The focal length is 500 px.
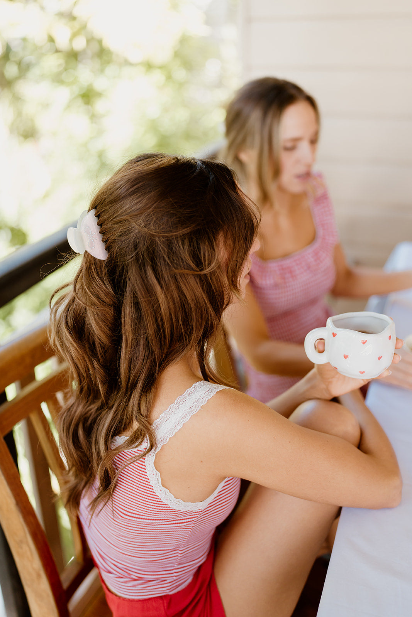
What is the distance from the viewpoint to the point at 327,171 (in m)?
2.32

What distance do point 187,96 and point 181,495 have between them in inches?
194

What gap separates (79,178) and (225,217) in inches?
169

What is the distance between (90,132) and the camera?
15.5ft

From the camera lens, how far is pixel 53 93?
14.6ft

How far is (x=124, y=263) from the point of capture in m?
0.72

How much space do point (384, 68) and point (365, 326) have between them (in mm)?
1629

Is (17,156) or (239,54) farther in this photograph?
(17,156)

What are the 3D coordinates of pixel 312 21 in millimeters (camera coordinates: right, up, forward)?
(425, 1149, 2014)

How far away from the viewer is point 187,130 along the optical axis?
510cm

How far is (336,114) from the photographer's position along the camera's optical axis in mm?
2172

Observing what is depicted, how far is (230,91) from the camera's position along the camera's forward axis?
478 centimetres

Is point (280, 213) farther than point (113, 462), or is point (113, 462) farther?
point (280, 213)

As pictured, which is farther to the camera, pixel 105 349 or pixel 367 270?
pixel 367 270

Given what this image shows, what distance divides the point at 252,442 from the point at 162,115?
479 cm

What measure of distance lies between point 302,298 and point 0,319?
10.7ft

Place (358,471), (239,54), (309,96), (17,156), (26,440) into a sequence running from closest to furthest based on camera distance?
(358,471) → (26,440) → (309,96) → (239,54) → (17,156)

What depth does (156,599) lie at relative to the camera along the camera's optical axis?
0.89 m

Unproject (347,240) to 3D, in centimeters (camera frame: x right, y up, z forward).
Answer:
(68, 33, 243)

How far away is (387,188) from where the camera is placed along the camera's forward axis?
226 cm

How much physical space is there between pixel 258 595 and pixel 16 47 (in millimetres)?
4554

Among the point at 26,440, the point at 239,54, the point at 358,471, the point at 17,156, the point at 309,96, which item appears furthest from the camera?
the point at 17,156

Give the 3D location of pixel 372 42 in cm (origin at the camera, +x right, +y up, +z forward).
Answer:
(66, 106, 200)
